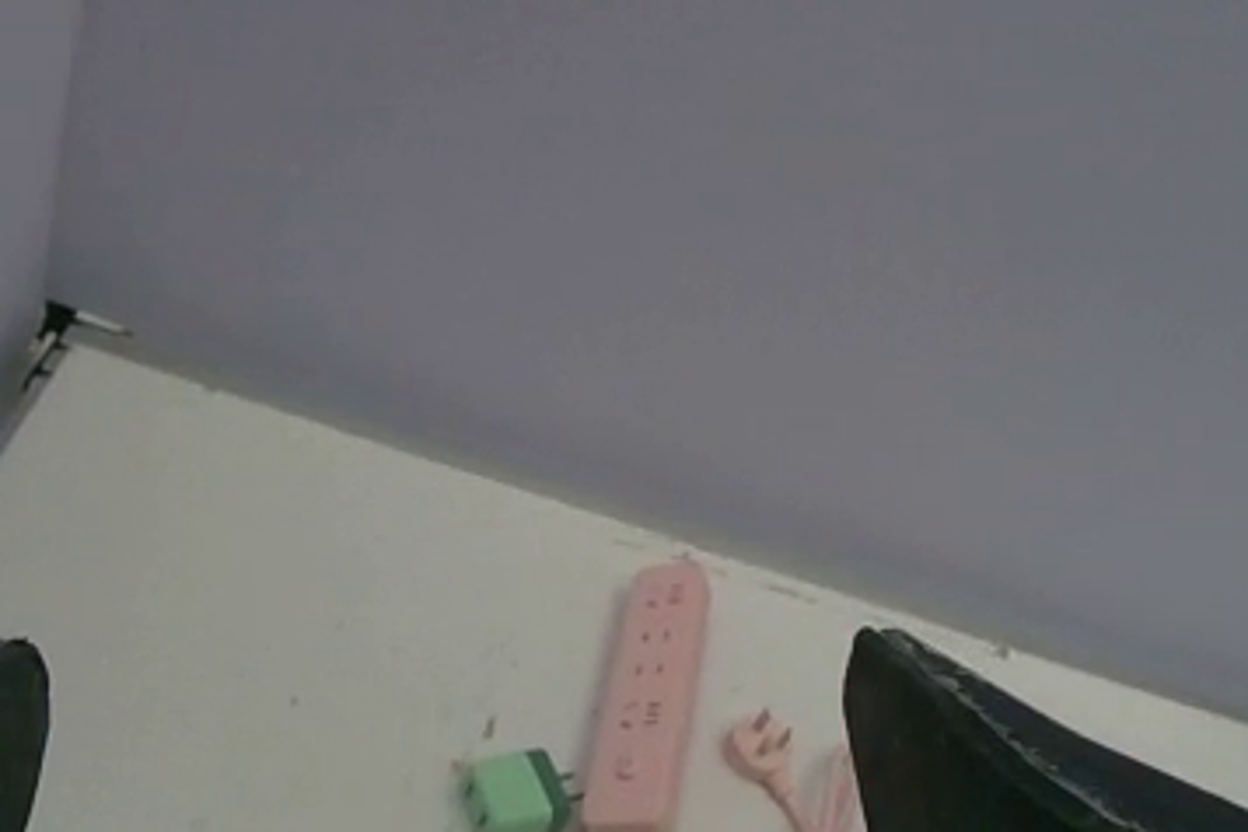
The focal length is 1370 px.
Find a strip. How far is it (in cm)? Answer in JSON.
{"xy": [651, 697], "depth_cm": 75.1}
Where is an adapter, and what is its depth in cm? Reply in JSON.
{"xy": [519, 795], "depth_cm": 68.4}
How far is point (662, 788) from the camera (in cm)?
69.7
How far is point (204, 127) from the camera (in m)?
0.815
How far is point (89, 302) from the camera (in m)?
0.901
